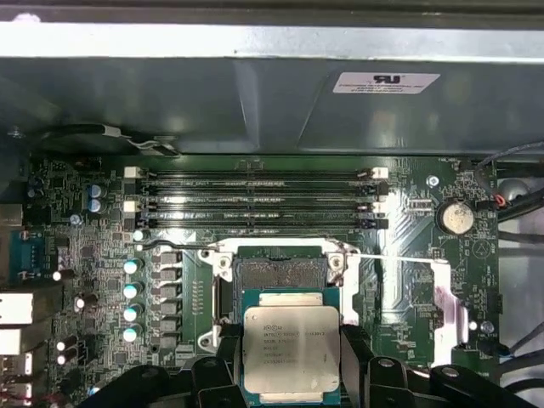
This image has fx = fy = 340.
**From the camera's point of view, is the cpu or the coin battery farther away?**
The coin battery, by depth.

**how wide would u say the coin battery is
Measure in m.**
It measures about 0.024 meters.

**how far away is the dark socket from the camera in this shot
Measure in m.**
Roughly 0.212 meters.

**Could you work out the distance between the dark socket located at (280,270) and the cpu located at (291,347) (m)?**
Around 0.066 meters.

